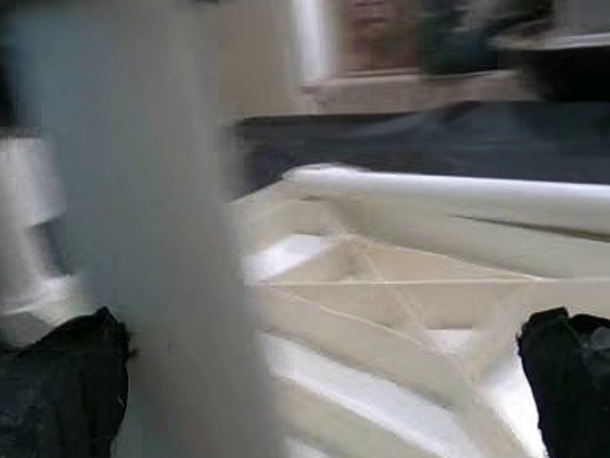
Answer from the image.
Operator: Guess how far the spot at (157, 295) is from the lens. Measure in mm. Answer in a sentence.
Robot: Its depth is about 101 mm.
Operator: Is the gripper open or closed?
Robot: It's open.
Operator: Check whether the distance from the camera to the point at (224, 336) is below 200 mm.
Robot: Yep.
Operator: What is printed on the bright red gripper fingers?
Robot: The gripper fingers are black, not red.
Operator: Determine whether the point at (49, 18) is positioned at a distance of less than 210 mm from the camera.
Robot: Yep.
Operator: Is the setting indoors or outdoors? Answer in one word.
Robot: Indoors
